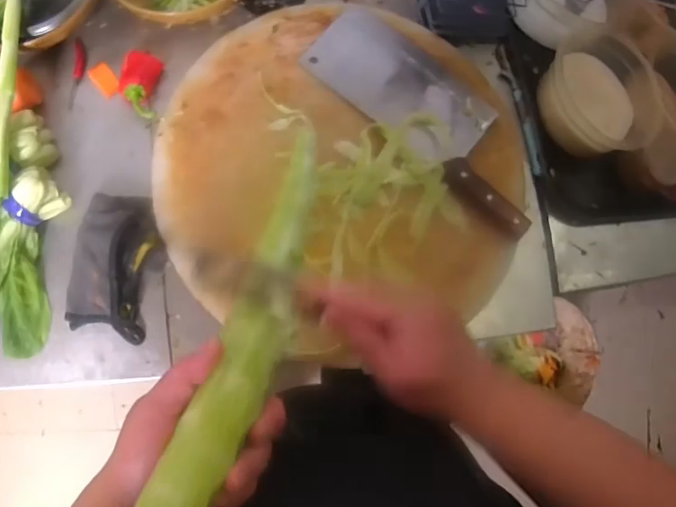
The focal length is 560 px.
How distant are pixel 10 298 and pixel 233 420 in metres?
0.404

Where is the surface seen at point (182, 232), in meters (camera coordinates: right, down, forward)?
(-0.166, -0.024, 0.579)

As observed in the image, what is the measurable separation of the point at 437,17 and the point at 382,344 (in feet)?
1.517

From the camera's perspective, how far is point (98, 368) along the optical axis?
0.566 m

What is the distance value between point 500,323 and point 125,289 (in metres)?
0.432

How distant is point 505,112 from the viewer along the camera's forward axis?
25.87 inches

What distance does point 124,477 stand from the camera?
11.66 inches

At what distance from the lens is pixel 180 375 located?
31.1 centimetres

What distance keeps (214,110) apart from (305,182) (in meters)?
0.218

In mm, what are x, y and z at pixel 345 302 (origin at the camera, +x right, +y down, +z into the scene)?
(5, 33, 374)

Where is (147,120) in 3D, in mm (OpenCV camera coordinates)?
(-218, -157, 604)

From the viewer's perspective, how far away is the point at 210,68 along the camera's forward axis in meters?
0.612

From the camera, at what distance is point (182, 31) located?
2.070 ft

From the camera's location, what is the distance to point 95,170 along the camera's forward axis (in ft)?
1.957

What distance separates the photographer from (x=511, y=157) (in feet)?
2.085

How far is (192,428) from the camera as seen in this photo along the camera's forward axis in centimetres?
28.9
